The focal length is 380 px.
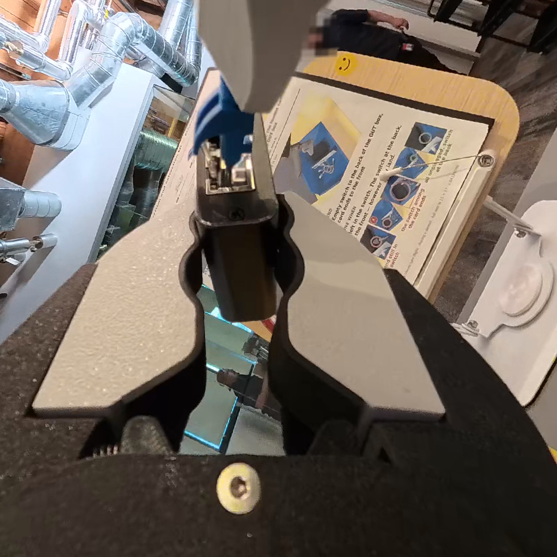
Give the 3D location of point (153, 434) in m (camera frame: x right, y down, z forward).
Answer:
(-0.020, 0.023, 0.061)

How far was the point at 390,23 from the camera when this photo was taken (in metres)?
2.858

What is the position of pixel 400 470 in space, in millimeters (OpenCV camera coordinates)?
(16, 25, 58)

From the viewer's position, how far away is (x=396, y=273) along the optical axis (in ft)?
0.317

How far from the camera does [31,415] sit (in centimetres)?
6.2

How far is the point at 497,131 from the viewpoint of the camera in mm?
353

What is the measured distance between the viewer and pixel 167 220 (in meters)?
0.106

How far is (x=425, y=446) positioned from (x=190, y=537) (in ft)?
0.121

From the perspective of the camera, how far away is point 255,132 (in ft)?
0.362

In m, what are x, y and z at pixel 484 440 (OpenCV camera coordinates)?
(0.032, 0.024, 0.067)

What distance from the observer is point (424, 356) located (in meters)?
0.078

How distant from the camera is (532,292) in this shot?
43.8cm

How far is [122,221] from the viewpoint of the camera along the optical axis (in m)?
3.851
